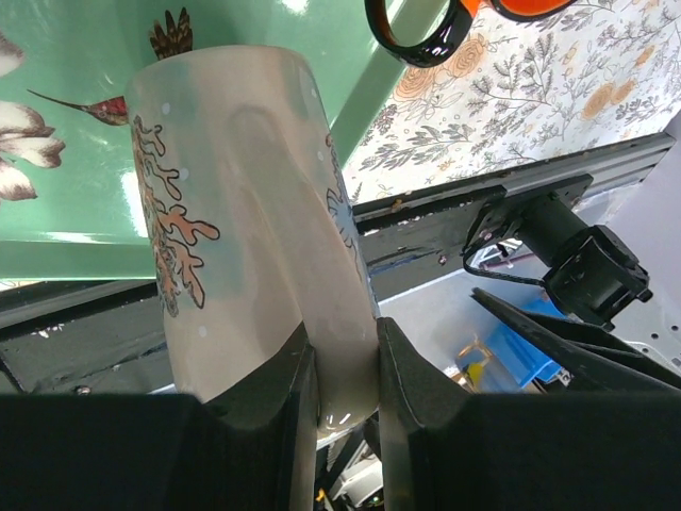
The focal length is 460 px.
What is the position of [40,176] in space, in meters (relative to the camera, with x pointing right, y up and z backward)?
(-0.132, 0.035, -0.206)

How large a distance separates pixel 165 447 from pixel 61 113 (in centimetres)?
20.3

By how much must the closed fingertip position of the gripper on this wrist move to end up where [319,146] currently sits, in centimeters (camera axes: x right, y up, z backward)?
(-1.1, 5.9, -1.2)

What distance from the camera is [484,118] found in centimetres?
36.1

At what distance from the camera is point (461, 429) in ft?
0.114

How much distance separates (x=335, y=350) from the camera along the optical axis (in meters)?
0.119

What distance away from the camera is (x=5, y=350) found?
272mm

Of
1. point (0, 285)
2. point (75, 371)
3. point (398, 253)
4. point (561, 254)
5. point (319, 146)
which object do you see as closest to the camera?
point (319, 146)

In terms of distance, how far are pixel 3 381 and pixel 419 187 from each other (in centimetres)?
31.7

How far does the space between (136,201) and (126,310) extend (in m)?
0.092

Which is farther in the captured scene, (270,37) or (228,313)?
(270,37)

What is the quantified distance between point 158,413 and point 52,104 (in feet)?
0.650

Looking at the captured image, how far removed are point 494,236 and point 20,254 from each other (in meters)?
0.432

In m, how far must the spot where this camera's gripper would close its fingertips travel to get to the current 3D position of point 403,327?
0.461

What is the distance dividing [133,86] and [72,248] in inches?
4.53

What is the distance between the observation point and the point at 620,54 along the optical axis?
0.399 metres

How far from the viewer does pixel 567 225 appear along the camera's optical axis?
0.487 metres

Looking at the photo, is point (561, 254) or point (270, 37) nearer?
point (270, 37)

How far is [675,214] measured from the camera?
68.4cm

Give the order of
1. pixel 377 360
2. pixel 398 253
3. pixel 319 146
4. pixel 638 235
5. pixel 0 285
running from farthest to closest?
pixel 638 235 → pixel 398 253 → pixel 0 285 → pixel 319 146 → pixel 377 360

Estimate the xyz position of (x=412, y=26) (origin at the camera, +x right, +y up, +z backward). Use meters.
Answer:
(0.039, 0.122, -0.243)

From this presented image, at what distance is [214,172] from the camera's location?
5.72 inches

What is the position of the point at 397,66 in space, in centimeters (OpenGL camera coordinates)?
(3.2, 10.4, -25.2)

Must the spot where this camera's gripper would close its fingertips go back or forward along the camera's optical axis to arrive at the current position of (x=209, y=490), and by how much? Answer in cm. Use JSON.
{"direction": "back", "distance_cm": 11.1}

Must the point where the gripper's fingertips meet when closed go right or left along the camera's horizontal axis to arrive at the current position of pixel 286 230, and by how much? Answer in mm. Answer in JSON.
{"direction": "left", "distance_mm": 19}

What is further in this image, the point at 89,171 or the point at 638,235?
the point at 638,235

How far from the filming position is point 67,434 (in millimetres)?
32
